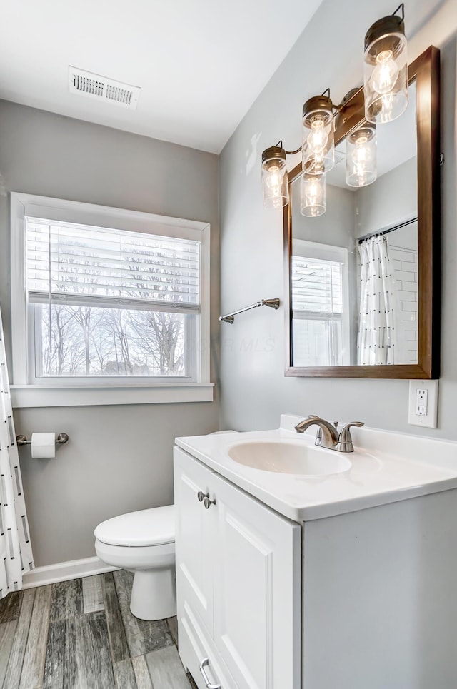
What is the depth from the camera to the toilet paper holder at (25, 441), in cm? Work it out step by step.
Opposite edges: (16, 440), (68, 438)
True size across the view ≈ 27.4 cm
Size in the image = √((68 - 16)² + (440 - 438)²) = 52 px
Focal length ≈ 360 px
Depth = focal length × true size / size in the image = 360 × 27.4 / 52 = 189.7 cm
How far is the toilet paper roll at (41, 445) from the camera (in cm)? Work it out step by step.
Opposite edges: (43, 432), (43, 458)
True size across the view ≈ 13.2 cm
Size in the image = 458 - 432 = 26 px
Depth = focal length × true size / size in the image = 360 × 13.2 / 26 = 182.8 cm
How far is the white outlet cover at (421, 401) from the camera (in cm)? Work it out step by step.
Opposite edges: (423, 380), (422, 427)
True size across the view ≈ 12.4 cm
Size in the image = √((423 - 422)² + (427 - 380)²) = 47 px
Depth = focal length × true size / size in the image = 360 × 12.4 / 47 = 95.0 cm
